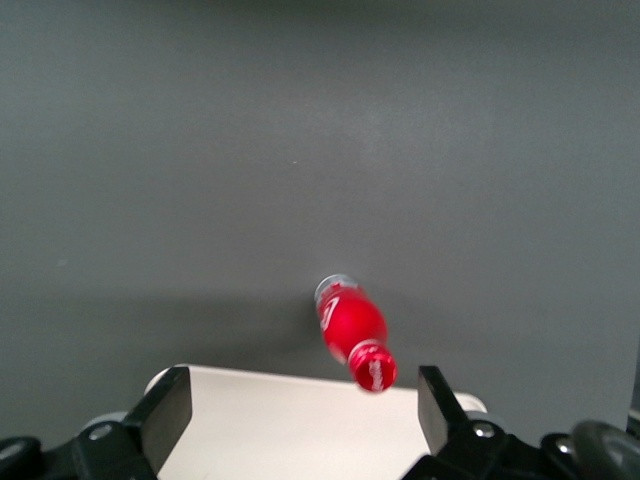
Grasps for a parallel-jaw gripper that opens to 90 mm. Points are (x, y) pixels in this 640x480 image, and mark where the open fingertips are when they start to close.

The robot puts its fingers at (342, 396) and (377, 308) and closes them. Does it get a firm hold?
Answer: Yes

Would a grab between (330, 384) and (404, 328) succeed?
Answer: Yes

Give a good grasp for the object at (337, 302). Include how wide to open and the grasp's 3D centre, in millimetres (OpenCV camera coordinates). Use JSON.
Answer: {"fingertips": [[318, 352], [410, 347]], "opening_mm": 63, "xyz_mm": [27, 74, 260]}

